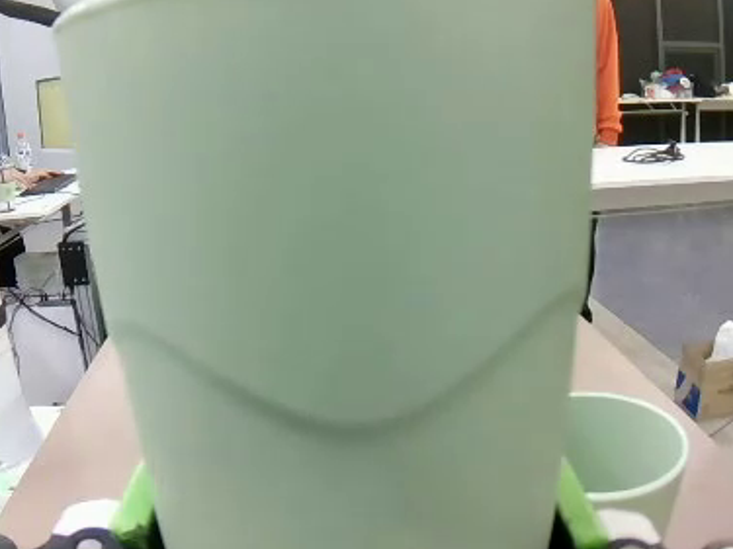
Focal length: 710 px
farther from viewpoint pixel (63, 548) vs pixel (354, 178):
Pixel (63, 548).
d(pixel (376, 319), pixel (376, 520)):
27 mm.
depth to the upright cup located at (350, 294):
72 mm.
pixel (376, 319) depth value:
73 mm.
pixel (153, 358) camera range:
82 mm.
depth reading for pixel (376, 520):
83 mm.
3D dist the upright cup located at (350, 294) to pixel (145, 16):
35 mm.
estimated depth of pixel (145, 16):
65 mm.
